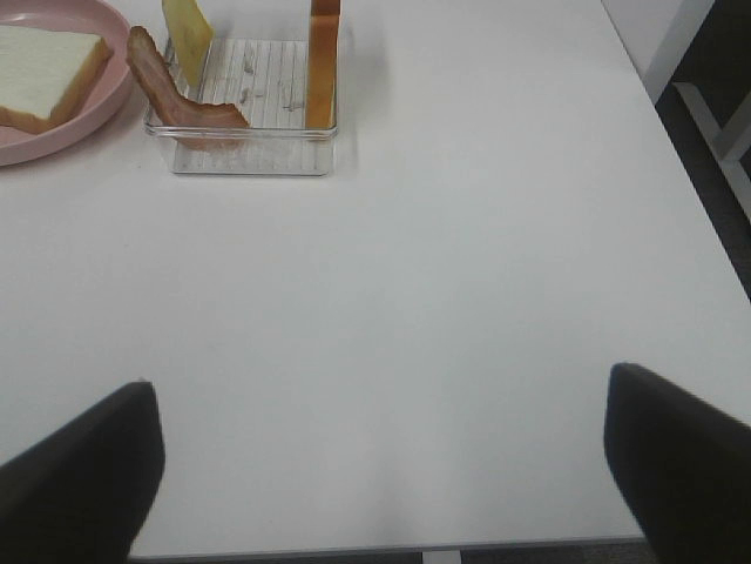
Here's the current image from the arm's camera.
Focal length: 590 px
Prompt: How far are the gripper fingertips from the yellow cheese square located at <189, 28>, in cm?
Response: 44.7 cm

